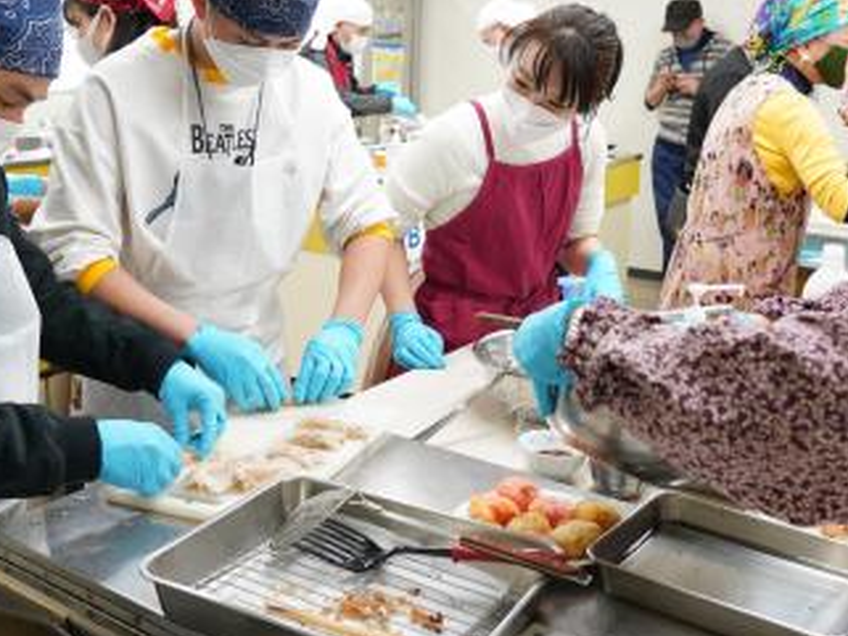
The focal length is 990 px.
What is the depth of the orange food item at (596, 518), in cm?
135.9
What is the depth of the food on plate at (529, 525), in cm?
134.0
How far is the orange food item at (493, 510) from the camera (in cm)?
137.4
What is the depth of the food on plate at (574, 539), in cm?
129.1
